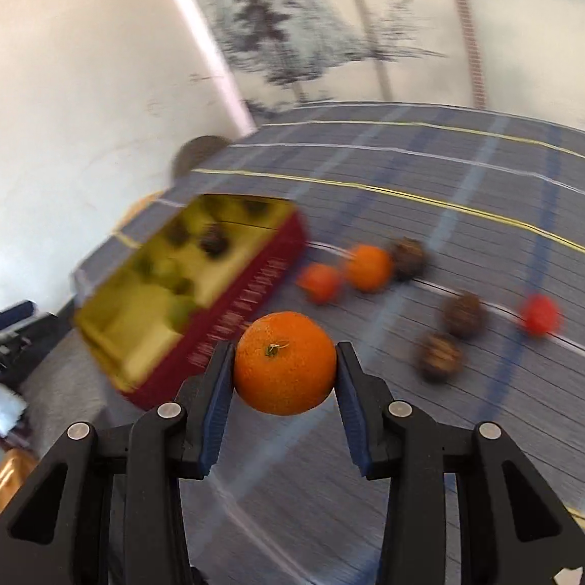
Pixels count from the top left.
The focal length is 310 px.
Query: Where would the red fruit at (539, 311) land, top or bottom, once the image is given a quarter-turn clockwise?
Result: bottom
Query: To guide a person at the camera from the orange fruit at (286, 355) to the dark brown fruit at (463, 311), do I say go left or right?
Result: right
Query: After a 180-degree roll of the camera about its lens axis, is the red fruit at (539, 311) pictured to the right or left of the orange fruit at (286, 355)?
Result: left
Query: Suppose a robot drags the dark brown fruit at (463, 311) a little to the right. Relative to the image, is that toward the centre or away from the centre?
Result: away from the centre
Query: Would the camera flash's light be weaker by the time it reached the dark brown fruit at (463, 311) than at the orange fruit at (286, 355)?
Result: yes
